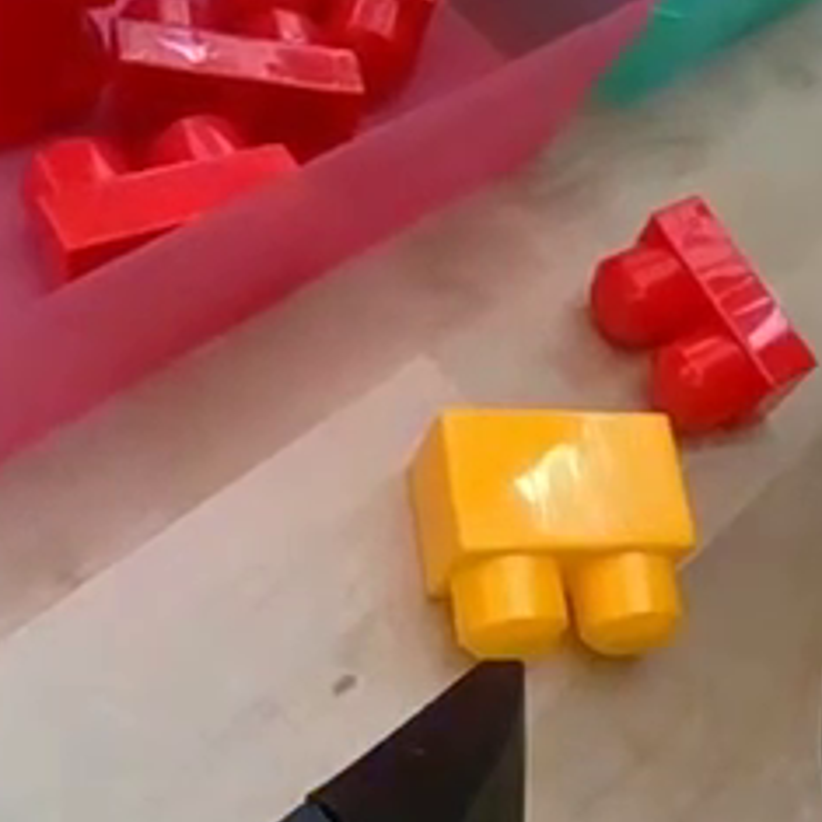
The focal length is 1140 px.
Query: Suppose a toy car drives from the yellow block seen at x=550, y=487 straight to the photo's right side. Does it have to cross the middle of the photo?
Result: no
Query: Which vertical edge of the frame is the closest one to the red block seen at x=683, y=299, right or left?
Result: right
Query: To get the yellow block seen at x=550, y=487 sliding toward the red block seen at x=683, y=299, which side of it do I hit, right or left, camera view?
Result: left
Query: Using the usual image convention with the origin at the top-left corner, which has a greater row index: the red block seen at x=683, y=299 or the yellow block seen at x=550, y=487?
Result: the yellow block
